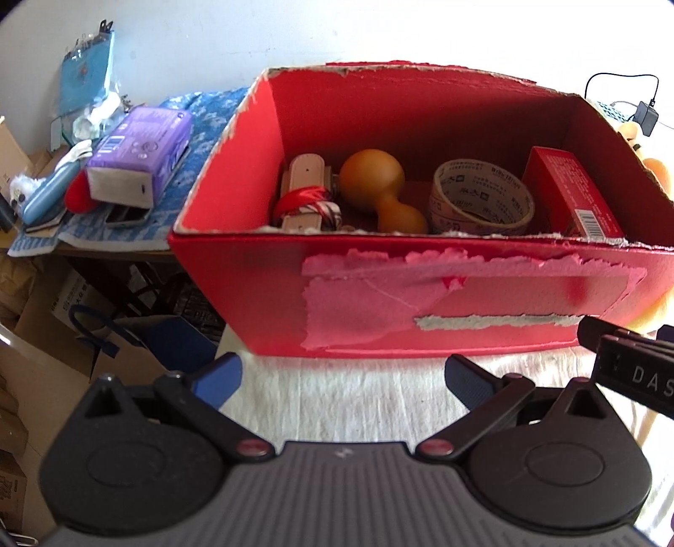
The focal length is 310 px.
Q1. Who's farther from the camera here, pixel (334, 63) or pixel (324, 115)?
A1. pixel (324, 115)

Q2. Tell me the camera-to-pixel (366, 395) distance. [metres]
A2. 0.199 meters

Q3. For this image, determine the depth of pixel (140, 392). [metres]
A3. 0.080 meters

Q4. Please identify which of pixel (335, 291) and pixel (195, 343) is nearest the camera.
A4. pixel (335, 291)

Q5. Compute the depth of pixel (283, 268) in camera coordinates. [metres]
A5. 0.122 meters

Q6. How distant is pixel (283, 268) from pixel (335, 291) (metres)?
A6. 0.025 meters

